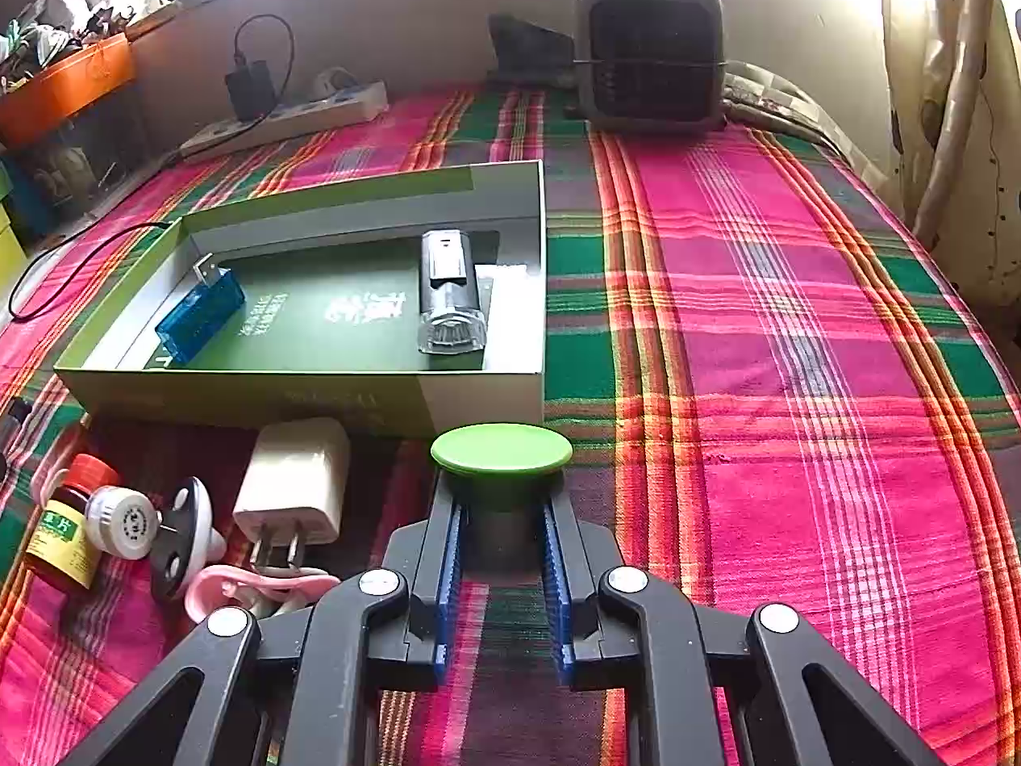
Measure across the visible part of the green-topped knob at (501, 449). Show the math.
True size ≈ 3.2 cm
Edges: (431, 449), (571, 449)
Apparent size = 571 − 431 = 140 px
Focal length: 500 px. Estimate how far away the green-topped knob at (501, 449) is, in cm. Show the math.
Distance = focal length × true size ÷ apparent size = 500 × 3.2 ÷ 140 = 11.4 cm
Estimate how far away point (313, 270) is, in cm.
26.1
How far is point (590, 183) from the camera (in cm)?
30.3
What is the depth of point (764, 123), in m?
0.372
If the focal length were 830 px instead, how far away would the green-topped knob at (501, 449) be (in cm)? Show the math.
Distance = focal length × true size ÷ apparent size = 830 × 3.2 ÷ 140 = 19.0 cm
